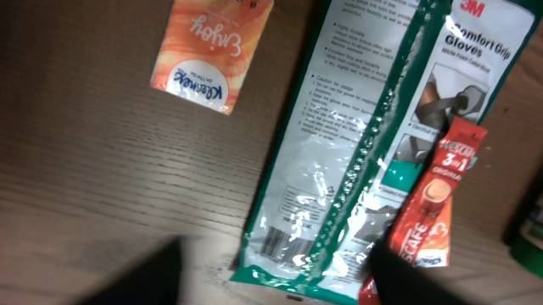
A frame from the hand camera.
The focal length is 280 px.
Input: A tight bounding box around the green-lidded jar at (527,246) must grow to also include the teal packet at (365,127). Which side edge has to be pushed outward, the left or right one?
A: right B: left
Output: B
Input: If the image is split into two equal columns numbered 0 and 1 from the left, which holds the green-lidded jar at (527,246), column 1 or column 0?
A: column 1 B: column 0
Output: A
